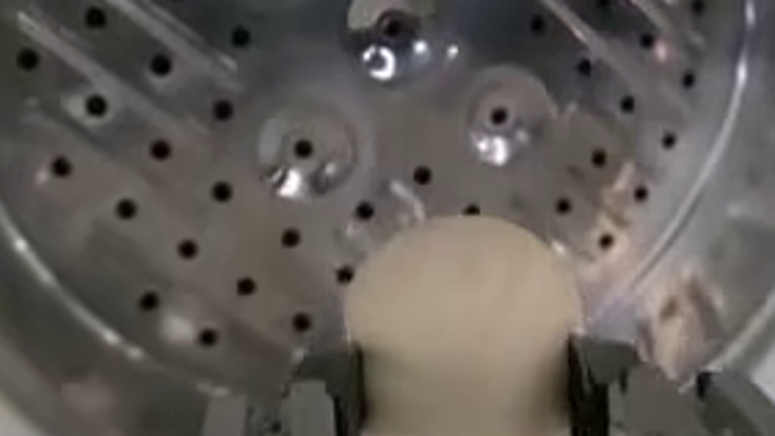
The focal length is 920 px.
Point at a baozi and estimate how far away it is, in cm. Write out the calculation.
Location: (464, 324)
Opposite edges: (355, 337), (578, 325)
Size in pixels = √((578 − 355)² + (337 − 325)²) = 223 px
True size ≈ 5.5 cm
Distance = focal length × true size ÷ size in pixels = 920 × 5.5 ÷ 223 = 22.7 cm
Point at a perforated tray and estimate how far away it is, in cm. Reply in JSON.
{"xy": [362, 20], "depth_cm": 31.3}
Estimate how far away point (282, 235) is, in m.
0.32
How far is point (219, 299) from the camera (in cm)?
32.2
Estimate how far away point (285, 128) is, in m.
0.31
